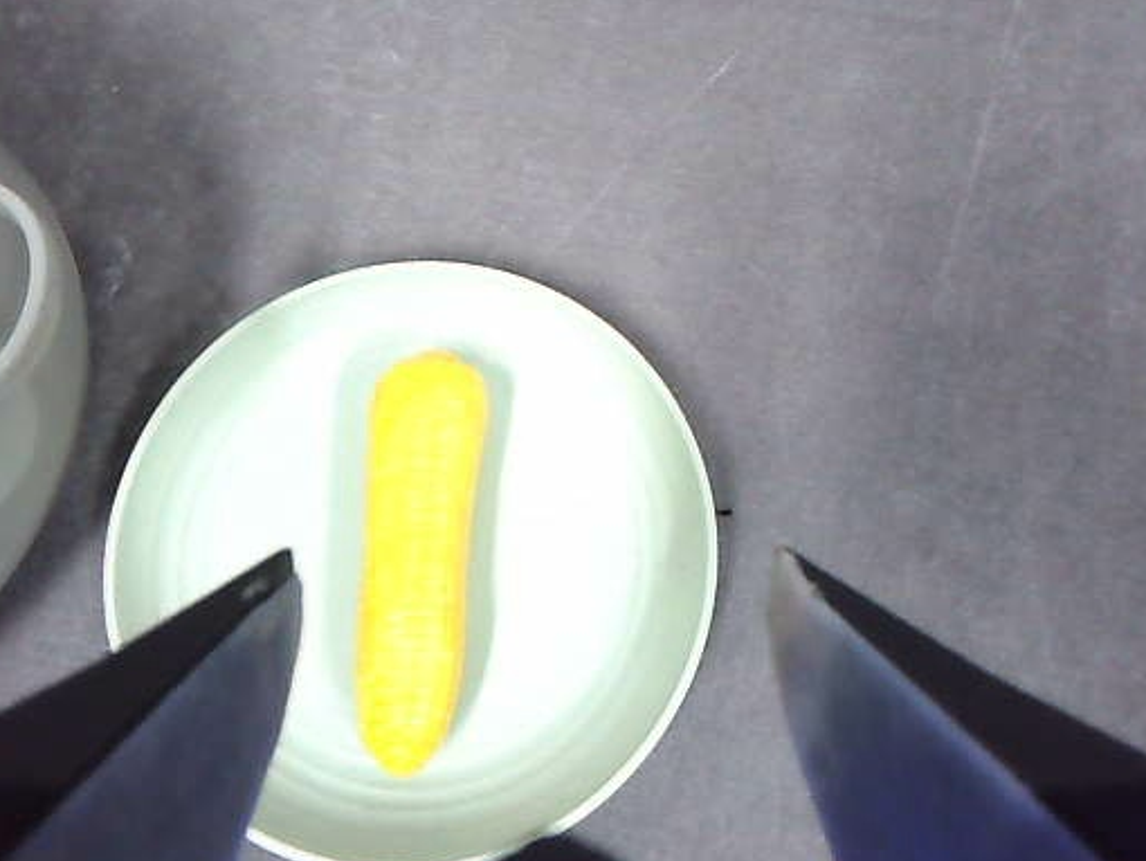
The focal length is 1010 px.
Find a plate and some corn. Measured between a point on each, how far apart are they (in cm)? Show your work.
Plate: at (596, 540), depth ≈ 35.4 cm
Corn: at (432, 405), depth ≈ 33.1 cm
Offset across the image ≈ 7.3 cm
Depth offset = 35.4 - 33.1 = 2.3 cm
Distance = sqrt(offset across the image^2 + depth offset^2) = sqrt(7.3^2 + 2.3^2) = 7.7 cm
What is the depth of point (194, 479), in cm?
35.4
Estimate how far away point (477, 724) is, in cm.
33.6
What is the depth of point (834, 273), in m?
0.39
